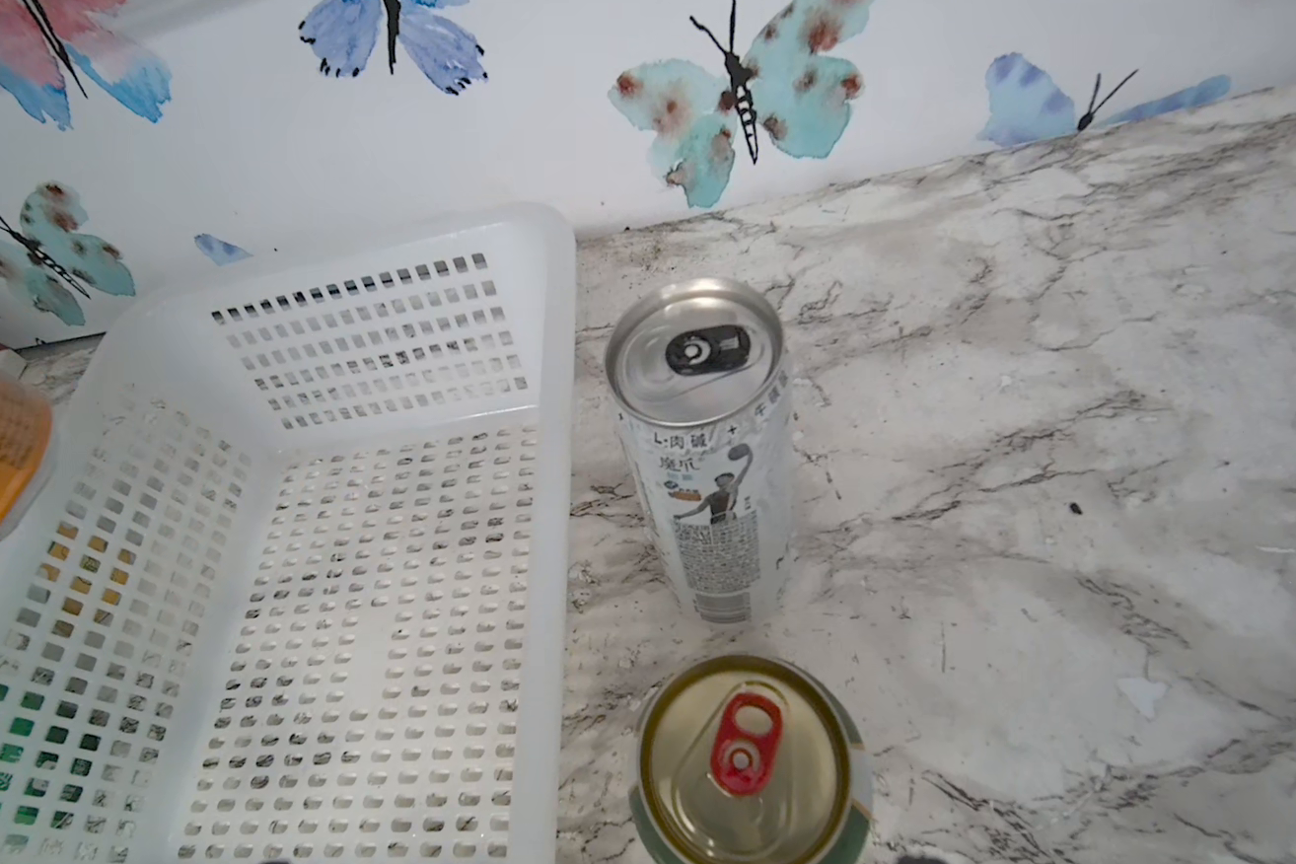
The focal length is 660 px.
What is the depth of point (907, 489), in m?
0.32
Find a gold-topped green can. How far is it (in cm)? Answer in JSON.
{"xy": [751, 785], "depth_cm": 16.5}
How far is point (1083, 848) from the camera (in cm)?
23.5
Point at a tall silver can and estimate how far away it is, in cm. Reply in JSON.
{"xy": [705, 454], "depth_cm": 19.2}
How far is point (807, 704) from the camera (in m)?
0.17
